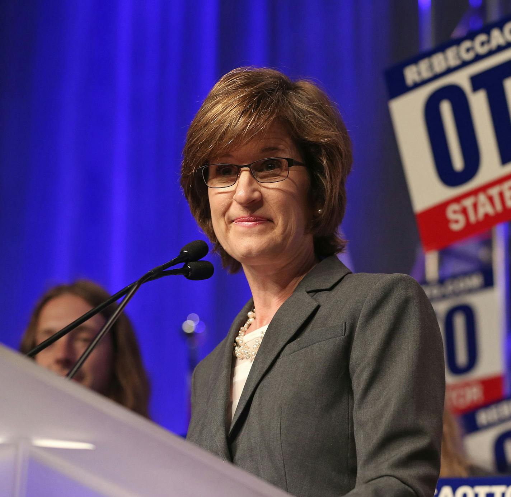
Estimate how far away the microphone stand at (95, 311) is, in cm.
268.7
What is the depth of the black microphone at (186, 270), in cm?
297.1
